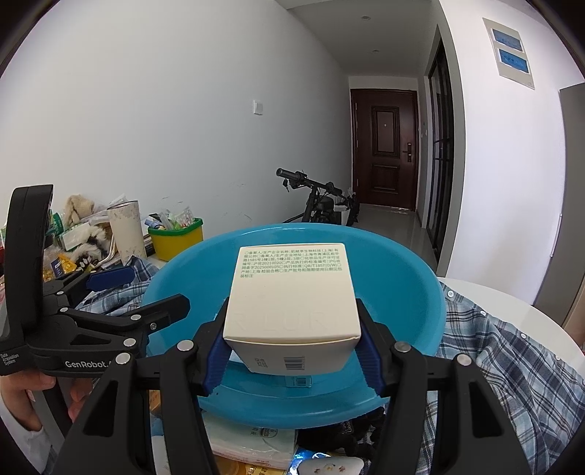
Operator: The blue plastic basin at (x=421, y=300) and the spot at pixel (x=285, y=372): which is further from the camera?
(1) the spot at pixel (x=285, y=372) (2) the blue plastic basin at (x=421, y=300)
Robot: (2)
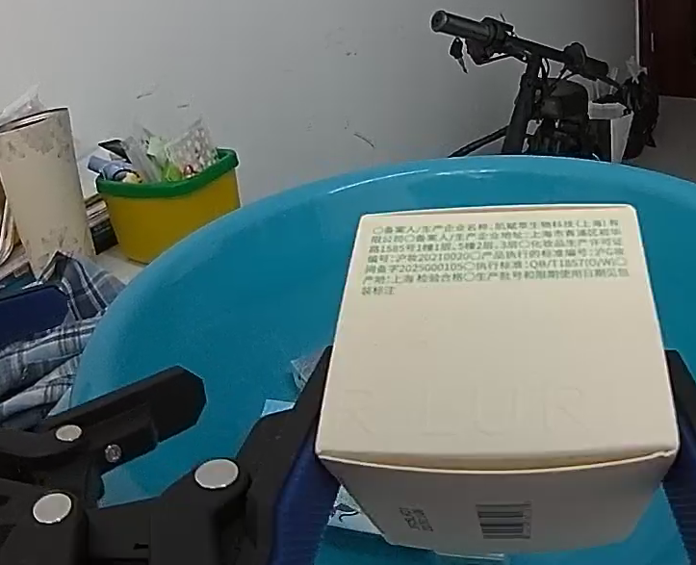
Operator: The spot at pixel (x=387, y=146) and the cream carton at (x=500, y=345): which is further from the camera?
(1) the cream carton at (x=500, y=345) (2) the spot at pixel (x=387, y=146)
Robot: (2)
